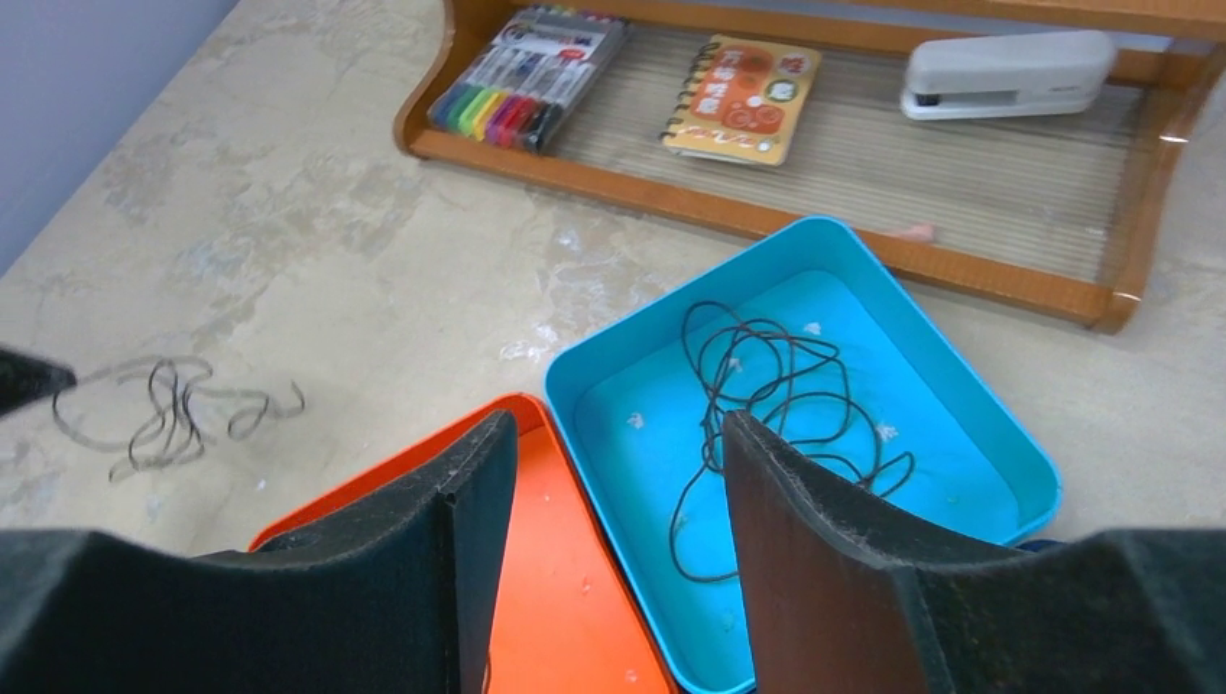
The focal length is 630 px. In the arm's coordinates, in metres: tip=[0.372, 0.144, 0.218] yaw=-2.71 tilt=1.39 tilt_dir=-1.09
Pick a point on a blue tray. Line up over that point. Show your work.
Blue tray: at (806, 278)
Where the gripper would land: (718, 565)
Gap right in the image ≈ 0.066 m
Gap up in the image ≈ 0.165 m
Image right, in the arm's axes = (cos(yaw), sin(yaw)) = (cos(-2.71), sin(-2.71)) = (-0.908, -0.418)
Image up, in the arm's axes = (-sin(yaw), cos(yaw)) = (0.418, -0.908)
Move = gap right × image right + gap up × image up = 0.066 × (-0.908, -0.418) + 0.165 × (0.418, -0.908) = (0.009, -0.177) m
New position = tip + move = (0.372, 0.144) + (0.009, -0.177) = (0.381, -0.033) m
Length of the move = √(0.009² + (-0.177)²) = 0.177 m
Lined up to begin with (within 0.02 m)? 0.177 ≥ 0.02, so no
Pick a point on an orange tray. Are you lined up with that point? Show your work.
Orange tray: at (573, 644)
Where the gripper would land: (718, 565)
Gap right in the image ≈ -0.078 m
Gap up in the image ≈ -0.037 m
Image right, in the arm's axes = (cos(yaw), sin(yaw)) = (cos(-2.71), sin(-2.71)) = (-0.908, -0.418)
Image up, in the arm's axes = (-sin(yaw), cos(yaw)) = (0.418, -0.908)
Move = gap right × image right + gap up × image up = -0.078 × (-0.908, -0.418) + (-0.037) × (0.418, -0.908) = (0.055, 0.066) m
New position = tip + move = (0.372, 0.144) + (0.055, 0.066) = (0.427, 0.210) m
Length of the move = √(0.055² + 0.066²) = 0.086 m
Lined up (within 0.02 m)? 0.086 ≥ 0.02, so no
